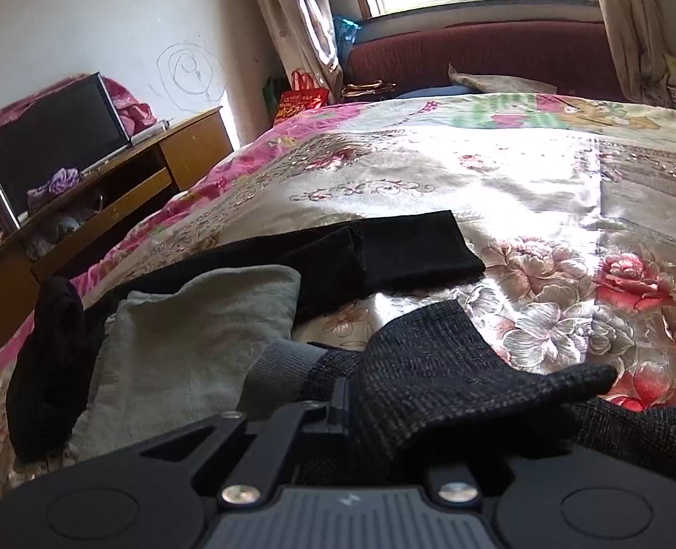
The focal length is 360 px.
**Question:** Taking depth into account, what's the distance between the spot at pixel column 640, row 245 and the spot at pixel column 430, row 241?
**Answer:** 246 millimetres

**Question:** Depth estimate for the spot at pixel column 556, row 217, please.
**Answer:** 383 millimetres

**Question:** Given the spot at pixel column 388, row 114 and the spot at pixel column 611, row 238, return the one farther from the camera.
**Answer:** the spot at pixel column 388, row 114

**Question:** Camera distance of the spot at pixel column 99, row 356?
**Answer:** 315 millimetres

**Question:** depth from camera for the spot at pixel column 640, row 245
**Answer:** 302 millimetres

**Question:** Could you figure out which of the spot at pixel column 430, row 241 and the spot at pixel column 282, row 228 is farther away?
**Answer:** the spot at pixel column 282, row 228

**Question:** If I drew a straight line from the spot at pixel column 556, row 217 to the spot at pixel column 99, row 356, how long would it be?
**Answer:** 536 millimetres

